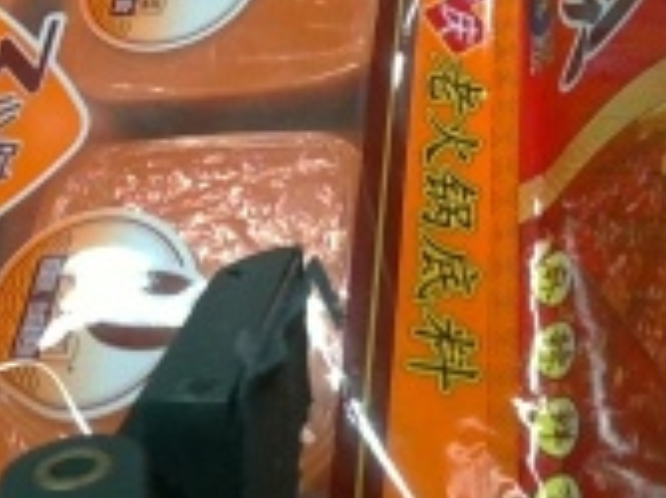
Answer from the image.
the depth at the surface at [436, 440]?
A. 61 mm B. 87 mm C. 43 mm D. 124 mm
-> D.
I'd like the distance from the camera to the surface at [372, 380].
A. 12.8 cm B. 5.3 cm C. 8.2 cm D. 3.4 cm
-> A.
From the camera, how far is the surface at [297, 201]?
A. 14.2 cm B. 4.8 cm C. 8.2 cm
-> A.
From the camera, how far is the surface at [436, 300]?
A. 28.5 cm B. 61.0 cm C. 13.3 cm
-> C.
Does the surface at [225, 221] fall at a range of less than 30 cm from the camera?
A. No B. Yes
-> B.
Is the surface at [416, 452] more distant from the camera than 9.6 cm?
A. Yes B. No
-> A.
